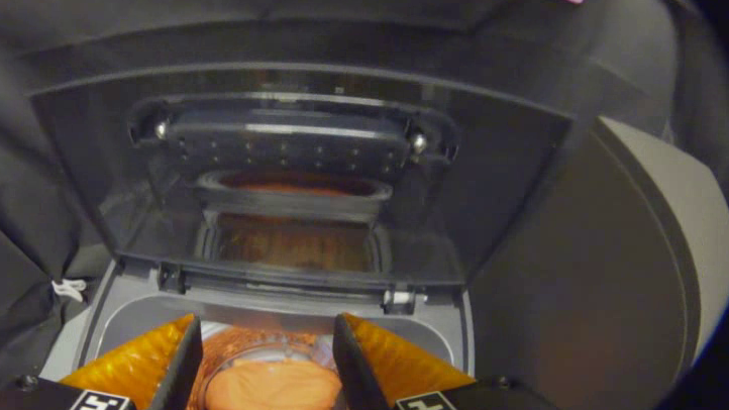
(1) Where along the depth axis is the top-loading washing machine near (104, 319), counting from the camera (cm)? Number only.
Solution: 21.8
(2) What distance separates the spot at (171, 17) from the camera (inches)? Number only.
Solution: 12.6
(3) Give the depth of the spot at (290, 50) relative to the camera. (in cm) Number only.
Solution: 41.9
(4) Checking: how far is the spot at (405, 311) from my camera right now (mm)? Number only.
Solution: 285
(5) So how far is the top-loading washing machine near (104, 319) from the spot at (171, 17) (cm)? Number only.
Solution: 45.1
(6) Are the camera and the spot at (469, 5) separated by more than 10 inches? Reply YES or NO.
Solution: YES
